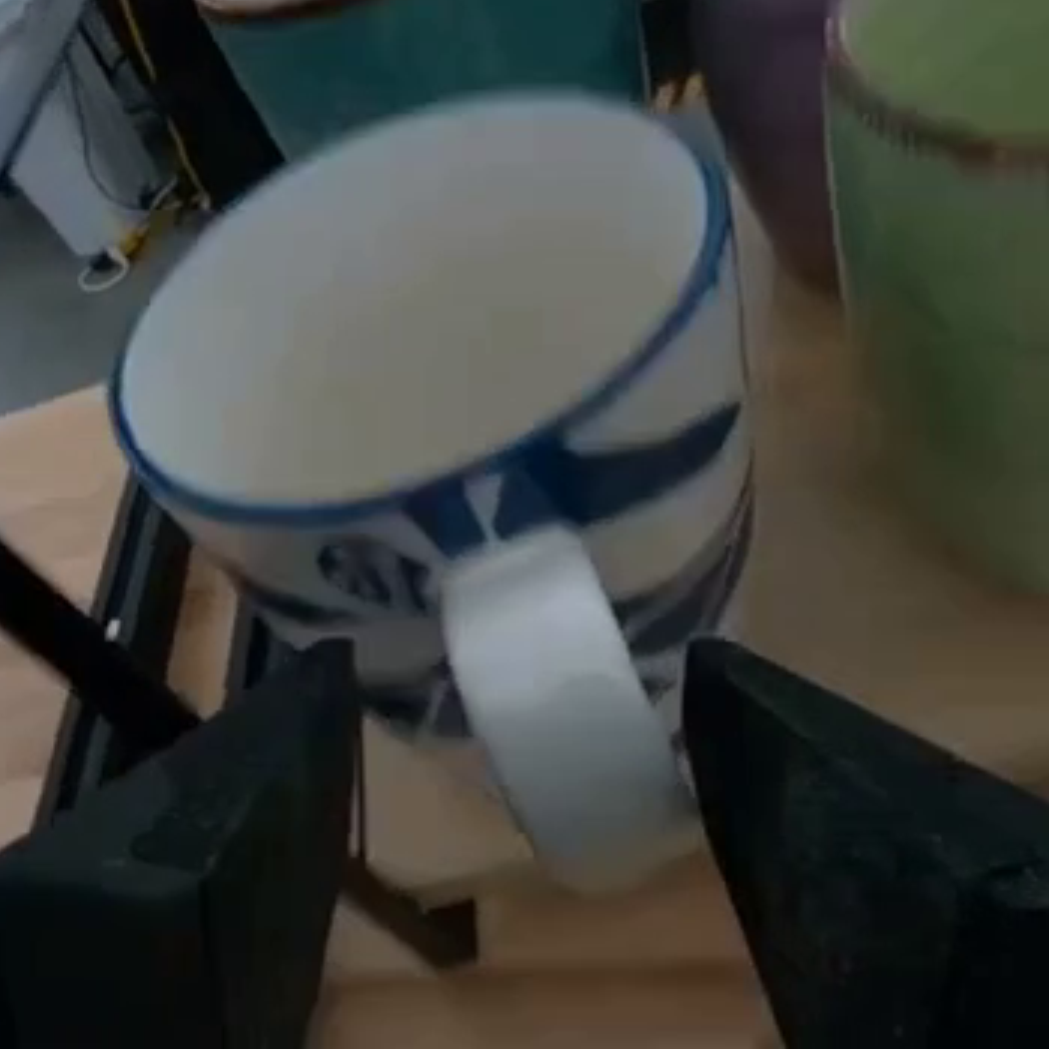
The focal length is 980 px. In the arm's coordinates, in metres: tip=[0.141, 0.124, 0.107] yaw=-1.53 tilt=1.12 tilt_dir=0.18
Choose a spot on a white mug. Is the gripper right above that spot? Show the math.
White mug: at (481, 564)
Where the gripper would land: (534, 687)
Offset right in the picture ≈ -0.002 m
Offset up in the picture ≈ 0.006 m
Picture right, in the arm's axes = (cos(yaw), sin(yaw)) = (cos(-1.53), sin(-1.53)) = (0.041, -0.999)
Picture up, in the arm's axes = (-sin(yaw), cos(yaw)) = (0.999, 0.041)
Move = offset right * picture right + offset up * picture up = -0.002 * (0.041, -0.999) + 0.006 * (0.999, 0.041) = (0.006, 0.002) m
Goal = tip + move = (0.141, 0.124) + (0.006, 0.002) = (0.147, 0.126) m
Distance to move = sqrt(0.006^2 + 0.002^2) = 0.006 m
Lined up (within 0.02 m)? 0.006 < 0.02, so yes
